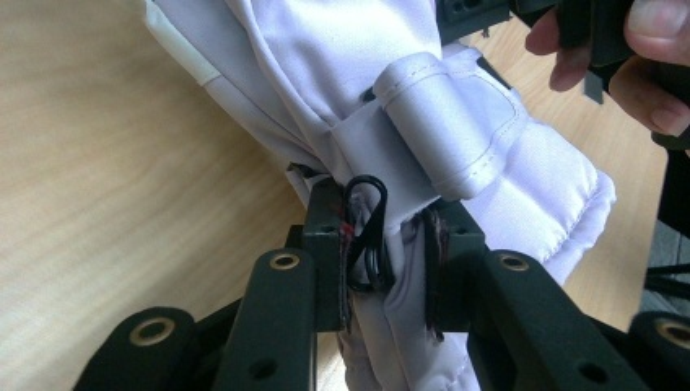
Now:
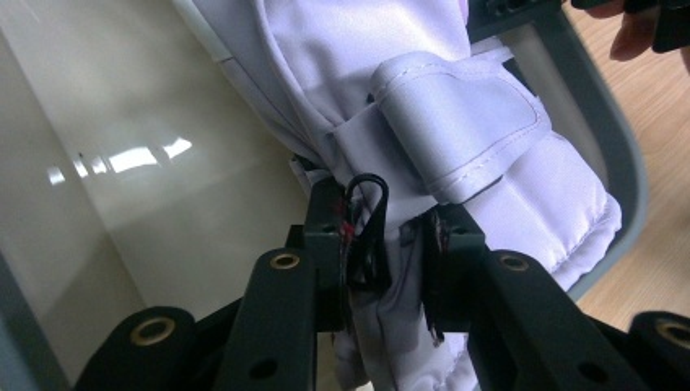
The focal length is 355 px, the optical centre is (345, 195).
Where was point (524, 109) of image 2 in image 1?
moved
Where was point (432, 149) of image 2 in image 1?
moved
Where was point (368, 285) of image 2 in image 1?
moved
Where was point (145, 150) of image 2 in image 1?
out of view
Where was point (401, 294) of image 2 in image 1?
moved
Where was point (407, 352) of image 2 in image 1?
moved
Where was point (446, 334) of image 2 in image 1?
moved
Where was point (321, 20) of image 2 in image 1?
moved
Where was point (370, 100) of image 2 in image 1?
moved
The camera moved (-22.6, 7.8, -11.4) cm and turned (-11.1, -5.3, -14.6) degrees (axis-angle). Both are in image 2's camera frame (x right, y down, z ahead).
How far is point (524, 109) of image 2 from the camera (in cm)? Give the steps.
Match in image 1: it moved, so can't triangulate
Estimated depth ≈ 9.9 cm
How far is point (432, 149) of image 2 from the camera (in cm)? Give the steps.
Match in image 1: it moved, so can't triangulate
Estimated depth ≈ 8.0 cm
